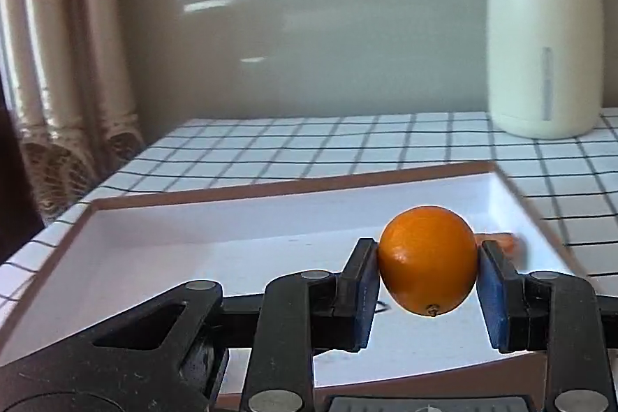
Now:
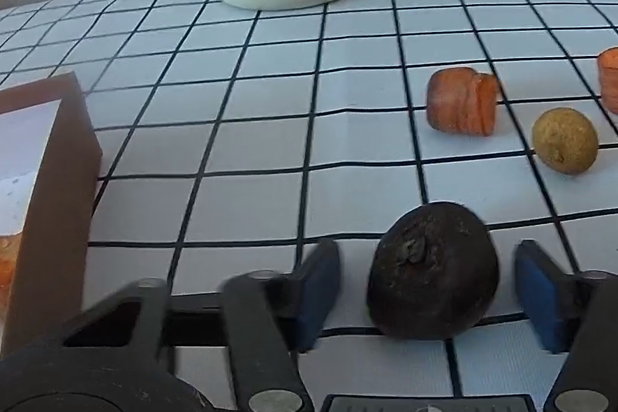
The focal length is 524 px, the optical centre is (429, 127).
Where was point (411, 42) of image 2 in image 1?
out of view
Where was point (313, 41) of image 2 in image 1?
[581, 157]
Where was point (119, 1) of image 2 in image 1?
[415, 124]
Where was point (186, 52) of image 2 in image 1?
[502, 161]
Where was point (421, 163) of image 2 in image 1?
out of view
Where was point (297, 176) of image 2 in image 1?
[614, 218]
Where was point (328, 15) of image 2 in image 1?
[581, 143]
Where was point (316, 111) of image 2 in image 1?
[608, 191]
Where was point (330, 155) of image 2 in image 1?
out of view
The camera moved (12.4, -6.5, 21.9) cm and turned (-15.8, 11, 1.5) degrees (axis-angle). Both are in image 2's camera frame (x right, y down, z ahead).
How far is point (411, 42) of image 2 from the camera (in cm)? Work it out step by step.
Match in image 1: out of view, so can't triangulate
Depth by eye ≈ 30.8 cm
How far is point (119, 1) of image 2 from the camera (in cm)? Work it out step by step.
Match in image 1: (415, 124)
Lens distortion: too large to triangulate
Depth by eye ≈ 37.6 cm
